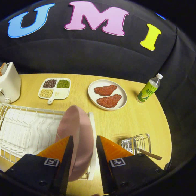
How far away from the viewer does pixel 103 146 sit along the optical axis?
103 millimetres

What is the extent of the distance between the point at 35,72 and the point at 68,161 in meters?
0.655

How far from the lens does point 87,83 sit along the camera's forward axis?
0.479 metres

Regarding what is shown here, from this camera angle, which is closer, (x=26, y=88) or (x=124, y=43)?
(x=26, y=88)

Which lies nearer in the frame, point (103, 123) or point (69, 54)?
point (103, 123)

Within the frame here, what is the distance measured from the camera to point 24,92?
0.348m

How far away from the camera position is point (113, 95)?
45.5 cm

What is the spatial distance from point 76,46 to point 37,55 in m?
0.252

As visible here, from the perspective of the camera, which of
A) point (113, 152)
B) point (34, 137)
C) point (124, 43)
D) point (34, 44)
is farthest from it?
point (124, 43)

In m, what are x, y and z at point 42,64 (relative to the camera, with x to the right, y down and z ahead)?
(-0.355, -0.255, 0.461)

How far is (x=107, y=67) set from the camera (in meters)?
0.580

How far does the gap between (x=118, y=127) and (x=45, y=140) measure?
28.9 centimetres

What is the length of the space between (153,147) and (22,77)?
88.9 cm

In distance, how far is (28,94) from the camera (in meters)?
0.350

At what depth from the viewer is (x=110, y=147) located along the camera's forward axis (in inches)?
3.86

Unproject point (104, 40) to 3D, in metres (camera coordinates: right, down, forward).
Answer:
(0.051, -0.379, 0.413)

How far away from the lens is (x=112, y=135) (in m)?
0.313

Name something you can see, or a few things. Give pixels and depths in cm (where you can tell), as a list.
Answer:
- wooden table [128,119]: 37.8 cm
- spoon [150,154]
- white plate [91,89]: 44.1 cm
- small wire basket [137,143]
- pink plate [74,122]
- white toaster [4,83]
